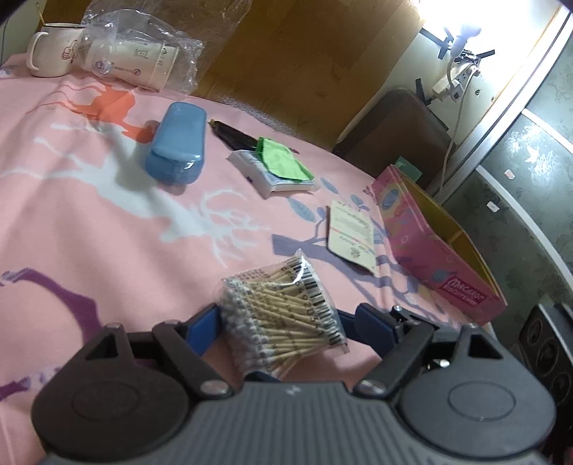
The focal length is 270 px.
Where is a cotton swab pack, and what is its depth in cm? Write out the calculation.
Location: (282, 315)
Edge pixels: (228, 337), (330, 299)
Apparent size = √((330 - 228)² + (337 - 299)²) = 109 px
Actual size ≈ 6.2 cm
Depth = focal length × actual size / apparent size = 270 × 6.2 / 109 = 15.4 cm
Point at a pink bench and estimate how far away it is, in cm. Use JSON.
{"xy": [89, 214], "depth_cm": 14.3}
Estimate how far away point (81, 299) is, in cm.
11.1
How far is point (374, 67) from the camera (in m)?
0.48
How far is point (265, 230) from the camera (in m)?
0.25
